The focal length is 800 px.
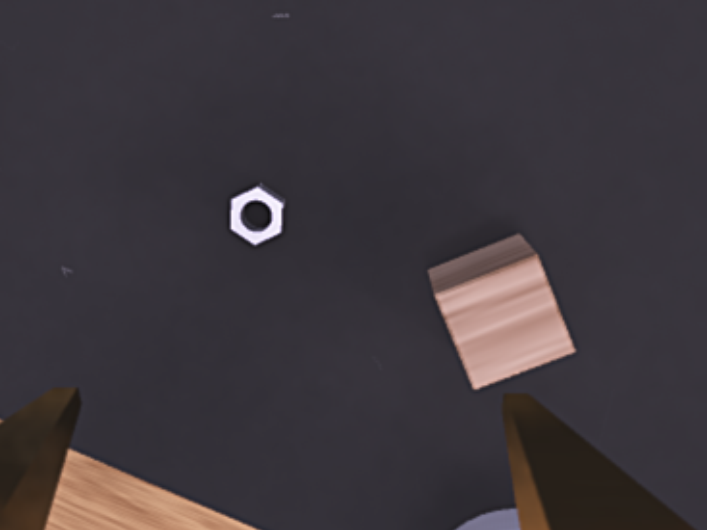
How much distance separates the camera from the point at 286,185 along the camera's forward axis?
0.260 meters

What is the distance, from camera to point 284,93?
0.829 feet

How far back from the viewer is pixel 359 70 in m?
0.250

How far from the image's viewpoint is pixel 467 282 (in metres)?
0.234

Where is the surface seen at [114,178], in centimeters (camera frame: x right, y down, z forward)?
(-7.9, -2.9, 26.1)

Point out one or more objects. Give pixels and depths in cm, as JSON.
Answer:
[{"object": "nut", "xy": [239, 214], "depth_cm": 25.4}, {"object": "block", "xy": [499, 311], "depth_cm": 23.5}]

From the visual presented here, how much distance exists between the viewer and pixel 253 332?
272 mm

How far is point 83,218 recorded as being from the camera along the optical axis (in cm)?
26.4

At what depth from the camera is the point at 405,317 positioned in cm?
26.9

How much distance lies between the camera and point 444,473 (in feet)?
0.925
